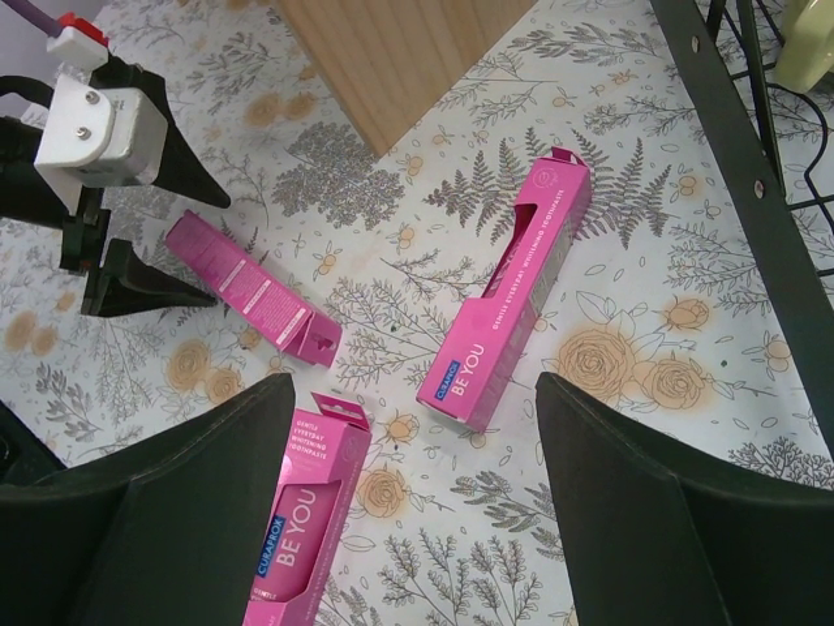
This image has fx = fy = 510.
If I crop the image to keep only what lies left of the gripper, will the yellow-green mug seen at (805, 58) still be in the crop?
no
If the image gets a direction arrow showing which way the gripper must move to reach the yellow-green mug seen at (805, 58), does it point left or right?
right
